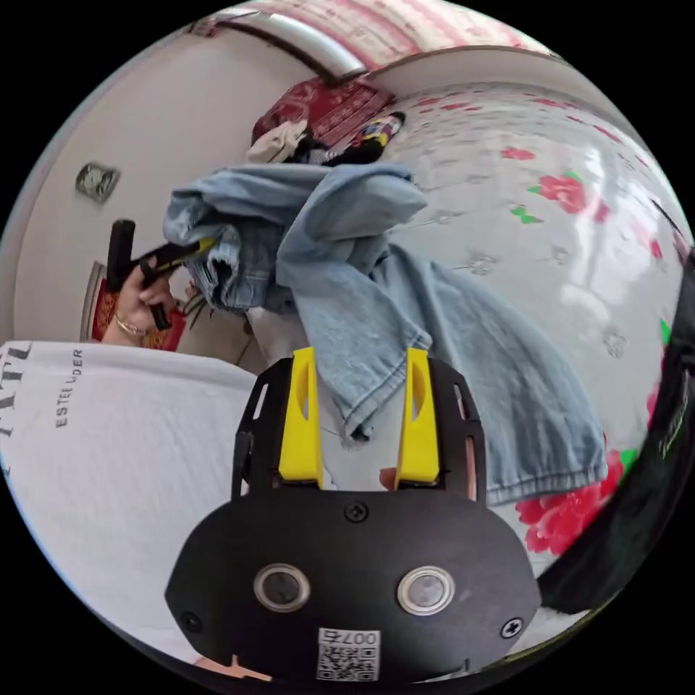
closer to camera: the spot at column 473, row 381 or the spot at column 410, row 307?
the spot at column 473, row 381
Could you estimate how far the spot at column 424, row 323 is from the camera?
20.7 cm
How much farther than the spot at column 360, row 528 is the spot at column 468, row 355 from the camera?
13.3 cm
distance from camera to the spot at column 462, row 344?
18.1 cm
